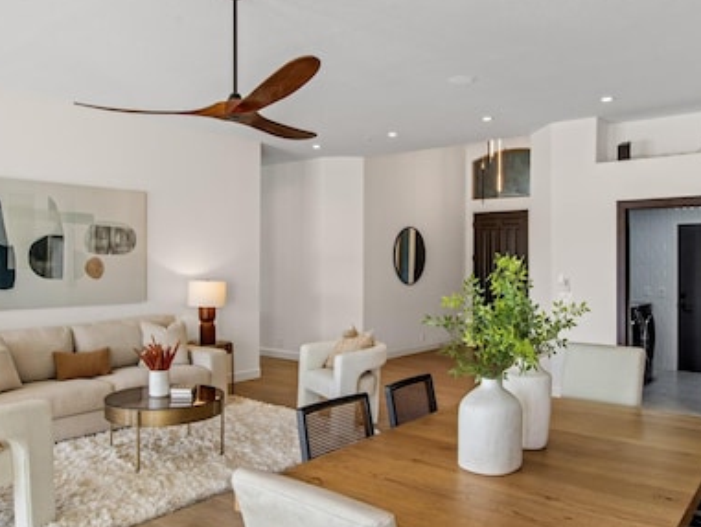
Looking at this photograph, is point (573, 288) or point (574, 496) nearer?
point (574, 496)

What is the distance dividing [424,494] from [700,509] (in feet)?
3.44

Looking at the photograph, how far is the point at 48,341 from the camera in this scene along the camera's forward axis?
187 inches

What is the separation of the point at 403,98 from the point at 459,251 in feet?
17.2

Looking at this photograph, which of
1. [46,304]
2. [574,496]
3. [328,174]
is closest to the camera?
[574,496]

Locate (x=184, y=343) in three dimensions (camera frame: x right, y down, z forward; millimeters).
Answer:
(-1581, 764, 5489)

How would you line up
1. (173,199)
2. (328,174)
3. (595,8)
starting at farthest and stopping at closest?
(328,174) > (173,199) > (595,8)

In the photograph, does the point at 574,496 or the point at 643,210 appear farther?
the point at 643,210

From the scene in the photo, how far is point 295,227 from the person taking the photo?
8793mm

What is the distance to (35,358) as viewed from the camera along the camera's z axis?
15.1 ft

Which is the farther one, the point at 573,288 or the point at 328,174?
the point at 328,174

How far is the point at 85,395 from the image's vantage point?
14.4 feet

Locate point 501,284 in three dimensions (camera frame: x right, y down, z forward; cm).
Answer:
(47, 7, 187)

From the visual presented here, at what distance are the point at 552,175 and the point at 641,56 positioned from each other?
219 cm

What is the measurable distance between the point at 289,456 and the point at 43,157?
340 cm

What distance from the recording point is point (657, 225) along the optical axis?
6.90 meters

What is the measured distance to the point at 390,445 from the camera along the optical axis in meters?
2.08

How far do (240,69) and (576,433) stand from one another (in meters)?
3.35

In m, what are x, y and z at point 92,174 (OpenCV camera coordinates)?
(-2.45, -0.84, 5.47)

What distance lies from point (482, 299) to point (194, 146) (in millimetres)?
5162

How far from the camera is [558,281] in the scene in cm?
636

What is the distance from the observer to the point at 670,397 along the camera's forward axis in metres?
6.31

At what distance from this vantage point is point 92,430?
452cm
